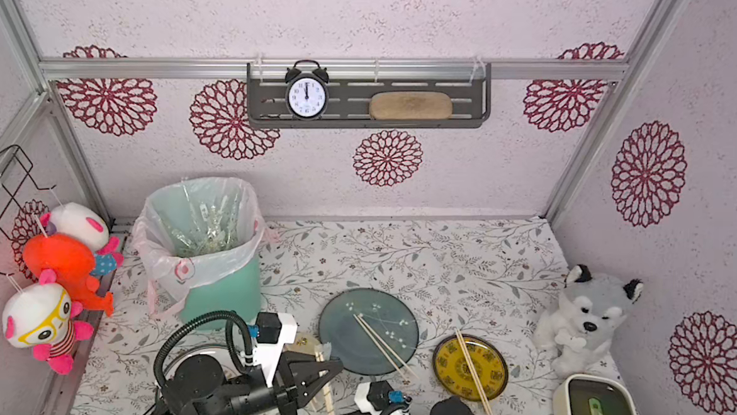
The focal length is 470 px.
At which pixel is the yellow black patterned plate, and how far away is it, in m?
(451, 369), 0.963 m
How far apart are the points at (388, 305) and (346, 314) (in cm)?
9.7
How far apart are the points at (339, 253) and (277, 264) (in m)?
0.158
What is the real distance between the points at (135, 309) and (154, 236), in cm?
25.9
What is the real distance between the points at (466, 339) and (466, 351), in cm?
3.2
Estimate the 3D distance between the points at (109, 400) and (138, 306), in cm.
22.4
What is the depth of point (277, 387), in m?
0.582
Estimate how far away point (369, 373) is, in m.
0.947
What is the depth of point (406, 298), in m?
1.085
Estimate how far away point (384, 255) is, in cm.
116.6
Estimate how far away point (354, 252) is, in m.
1.176
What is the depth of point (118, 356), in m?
0.985
